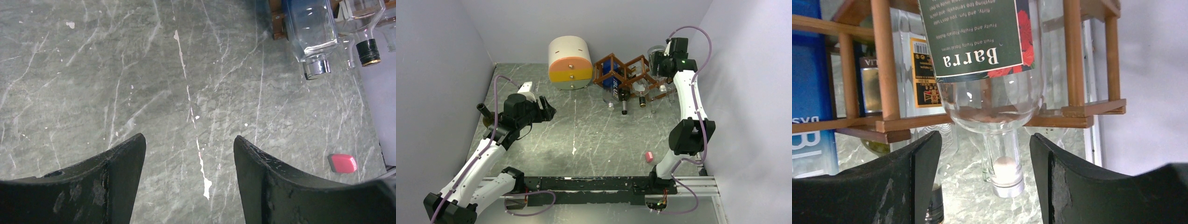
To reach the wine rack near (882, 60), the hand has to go left.
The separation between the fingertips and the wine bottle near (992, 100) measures 2.8 cm.
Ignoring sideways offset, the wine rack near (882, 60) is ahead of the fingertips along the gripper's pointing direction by 4.9 cm.
